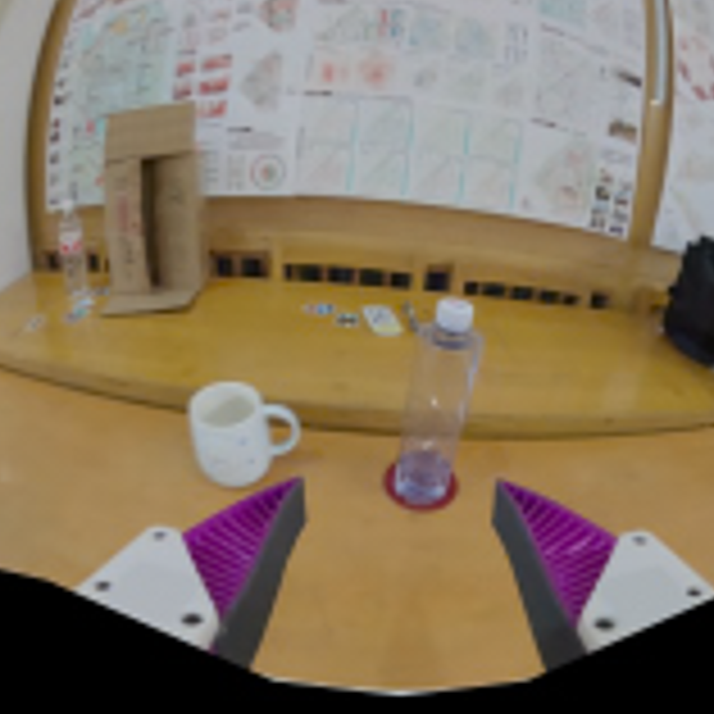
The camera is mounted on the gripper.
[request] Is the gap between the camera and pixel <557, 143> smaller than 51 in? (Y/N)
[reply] Y
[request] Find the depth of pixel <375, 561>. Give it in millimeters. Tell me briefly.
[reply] The range from the camera to pixel <375, 561> is 364 mm.
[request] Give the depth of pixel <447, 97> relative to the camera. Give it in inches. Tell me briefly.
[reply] Pixel <447, 97> appears at a camera distance of 27.9 in.
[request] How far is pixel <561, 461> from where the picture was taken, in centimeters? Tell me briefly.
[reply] Pixel <561, 461> lies at roughly 48.6 cm from the camera.
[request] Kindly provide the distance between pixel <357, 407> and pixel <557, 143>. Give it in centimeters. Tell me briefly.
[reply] The distance separating pixel <357, 407> and pixel <557, 143> is roughly 74.2 cm.
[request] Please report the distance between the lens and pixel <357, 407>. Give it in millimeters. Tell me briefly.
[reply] Measured from the camera, pixel <357, 407> is 513 mm away.
